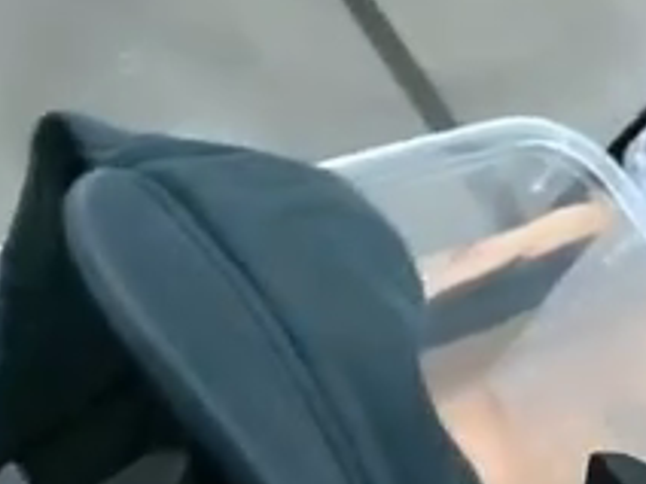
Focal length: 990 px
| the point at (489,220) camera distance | 1.1 ft |
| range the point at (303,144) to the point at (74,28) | 1.4 ft |
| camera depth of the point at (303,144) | 5.6 ft |
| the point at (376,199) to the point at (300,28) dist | 5.3 ft |
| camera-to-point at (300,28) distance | 6.1 ft |
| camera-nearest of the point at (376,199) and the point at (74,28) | the point at (376,199) |
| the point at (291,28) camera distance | 6.1 ft |
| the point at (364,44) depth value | 6.3 ft |
